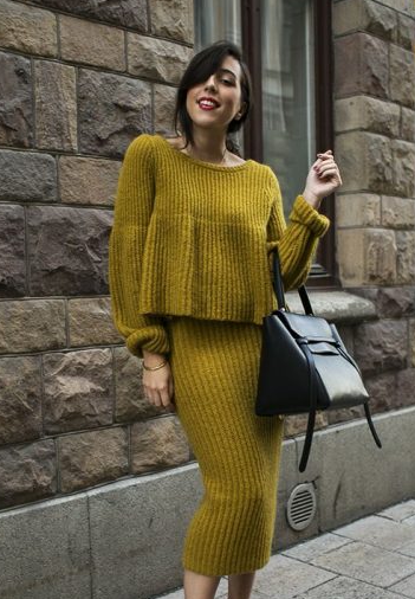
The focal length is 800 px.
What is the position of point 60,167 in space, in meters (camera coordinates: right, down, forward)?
(-0.60, -0.54, 3.30)

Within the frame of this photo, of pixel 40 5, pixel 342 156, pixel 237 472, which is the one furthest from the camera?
pixel 342 156

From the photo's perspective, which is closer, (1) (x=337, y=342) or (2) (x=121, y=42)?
(1) (x=337, y=342)

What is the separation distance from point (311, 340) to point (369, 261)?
258 cm

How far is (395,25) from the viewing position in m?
5.16

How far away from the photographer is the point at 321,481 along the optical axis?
14.7 ft

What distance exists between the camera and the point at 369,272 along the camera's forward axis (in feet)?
16.3

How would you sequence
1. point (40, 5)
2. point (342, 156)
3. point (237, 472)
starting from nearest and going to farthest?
point (237, 472), point (40, 5), point (342, 156)

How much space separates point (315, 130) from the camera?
517cm

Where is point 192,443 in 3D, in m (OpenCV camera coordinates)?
(-0.05, 0.47, 2.58)

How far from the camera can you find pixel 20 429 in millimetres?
3129

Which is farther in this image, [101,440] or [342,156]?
[342,156]

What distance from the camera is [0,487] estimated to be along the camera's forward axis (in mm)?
3076

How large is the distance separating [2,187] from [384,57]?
2.97 metres

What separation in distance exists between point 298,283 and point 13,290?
116 centimetres

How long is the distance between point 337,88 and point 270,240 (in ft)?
8.69

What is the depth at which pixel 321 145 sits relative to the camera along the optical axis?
202 inches

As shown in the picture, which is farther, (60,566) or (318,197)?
(60,566)

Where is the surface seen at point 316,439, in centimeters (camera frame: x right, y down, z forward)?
(62, 79, 447)

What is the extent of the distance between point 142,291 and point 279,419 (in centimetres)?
64

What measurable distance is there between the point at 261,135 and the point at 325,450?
6.35 ft

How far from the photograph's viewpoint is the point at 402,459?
511cm

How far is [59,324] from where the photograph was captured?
10.7 ft
